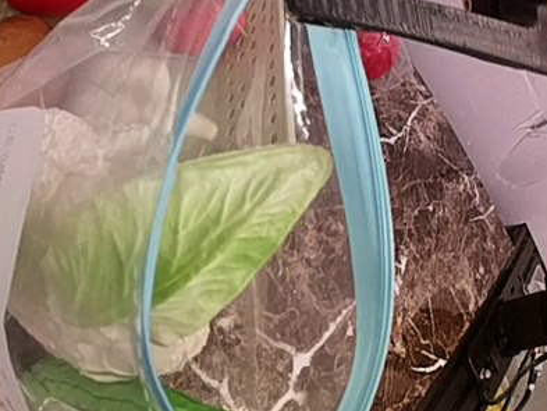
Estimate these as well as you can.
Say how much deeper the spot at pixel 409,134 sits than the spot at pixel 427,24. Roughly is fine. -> From the camera, the spot at pixel 409,134 is more distant than the spot at pixel 427,24 by 427 mm.
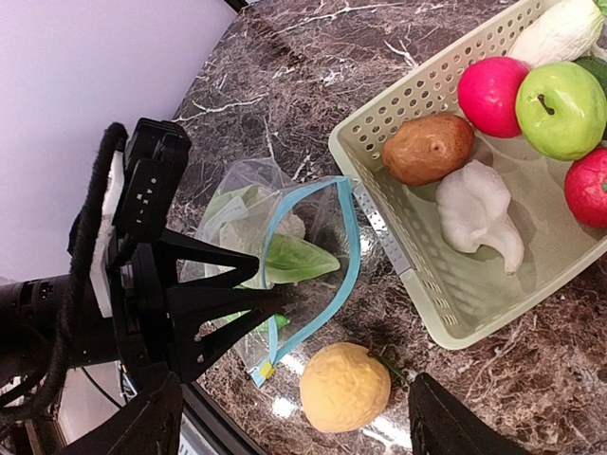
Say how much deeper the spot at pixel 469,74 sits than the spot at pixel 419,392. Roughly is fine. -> From the camera, the spot at pixel 469,74 is more distant than the spot at pixel 419,392 by 153 mm.
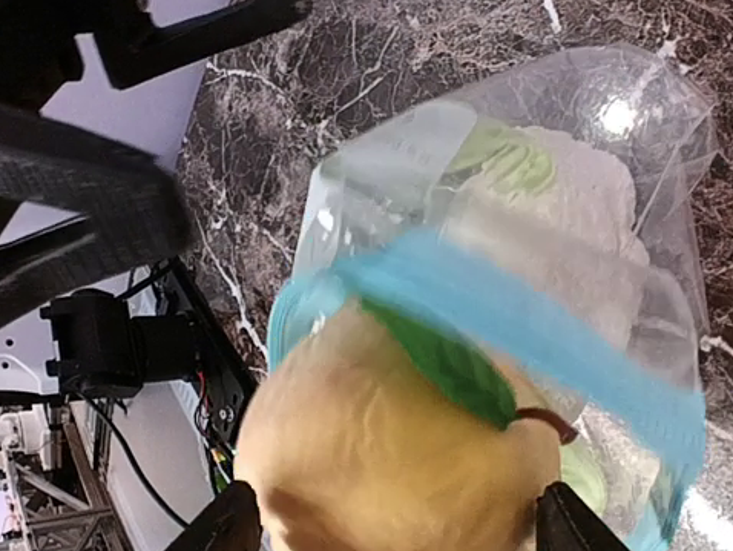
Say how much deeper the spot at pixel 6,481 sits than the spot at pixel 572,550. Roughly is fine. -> From the camera, the spot at pixel 6,481 is more distant than the spot at pixel 572,550 by 2767 mm.
